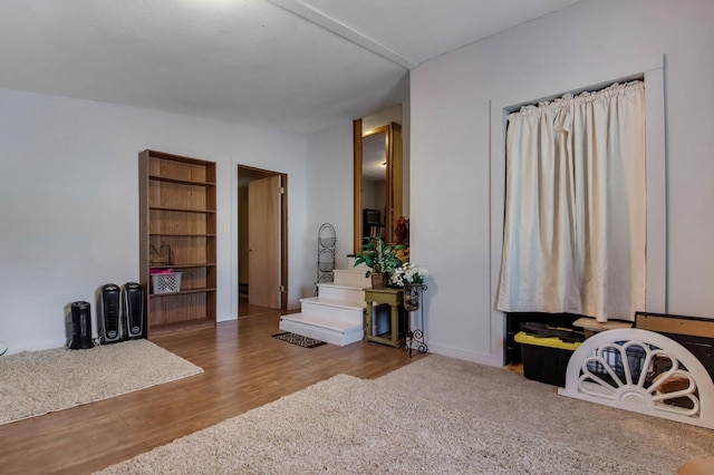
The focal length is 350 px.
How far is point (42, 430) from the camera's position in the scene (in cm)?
196

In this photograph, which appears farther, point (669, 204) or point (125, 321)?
point (125, 321)

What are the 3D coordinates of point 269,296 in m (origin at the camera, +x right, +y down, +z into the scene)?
(-1.43, 0.96, 5.75)

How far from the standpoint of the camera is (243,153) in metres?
5.09

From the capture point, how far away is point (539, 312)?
112 inches

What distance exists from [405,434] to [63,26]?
11.8ft

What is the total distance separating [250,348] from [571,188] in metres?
3.15

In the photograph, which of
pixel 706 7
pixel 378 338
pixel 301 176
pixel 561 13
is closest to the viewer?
pixel 706 7

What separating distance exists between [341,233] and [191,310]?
2308mm

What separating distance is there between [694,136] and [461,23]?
173cm

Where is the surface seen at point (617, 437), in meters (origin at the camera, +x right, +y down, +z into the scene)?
(1.34, 1.03, 1.81)

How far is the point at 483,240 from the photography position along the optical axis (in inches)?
118

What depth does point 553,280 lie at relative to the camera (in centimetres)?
272

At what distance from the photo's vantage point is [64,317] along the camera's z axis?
3668 mm

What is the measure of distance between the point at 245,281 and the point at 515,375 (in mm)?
5995

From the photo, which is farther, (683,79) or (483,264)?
(483,264)

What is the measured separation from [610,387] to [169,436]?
2598 mm

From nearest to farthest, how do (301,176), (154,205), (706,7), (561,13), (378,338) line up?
(706,7) → (561,13) → (378,338) → (154,205) → (301,176)

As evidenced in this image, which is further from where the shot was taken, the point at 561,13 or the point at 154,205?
the point at 154,205

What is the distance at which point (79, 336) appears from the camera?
350cm

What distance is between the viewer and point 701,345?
6.42ft

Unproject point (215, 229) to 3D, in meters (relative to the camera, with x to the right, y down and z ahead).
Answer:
(-1.84, -0.11, 4.58)

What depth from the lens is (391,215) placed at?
4.75 meters
